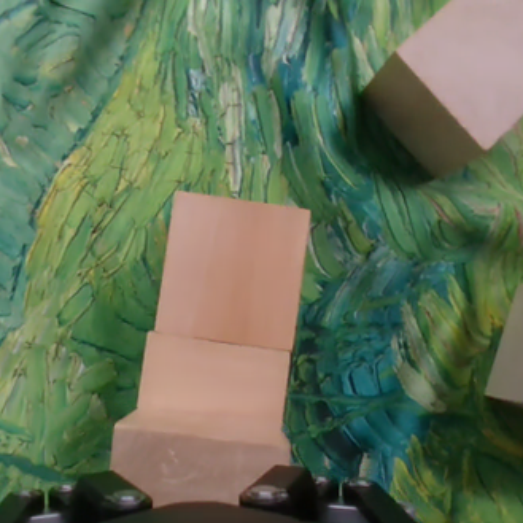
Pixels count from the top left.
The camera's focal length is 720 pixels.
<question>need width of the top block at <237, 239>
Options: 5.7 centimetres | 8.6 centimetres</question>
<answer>5.7 centimetres</answer>
